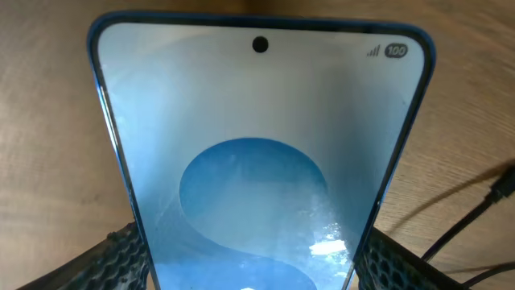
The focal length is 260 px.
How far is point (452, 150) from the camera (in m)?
0.145
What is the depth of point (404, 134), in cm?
6.3
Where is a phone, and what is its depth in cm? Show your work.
Position in the image: (260, 105)
Opposite edges: (115, 148), (397, 160)
Apparent size = √((397 − 115)² + (160 − 148)²) = 282 px
True size ≈ 7.2 cm
Depth = focal length × true size / apparent size = 260 × 7.2 / 282 = 6.6 cm
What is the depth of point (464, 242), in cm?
20.3
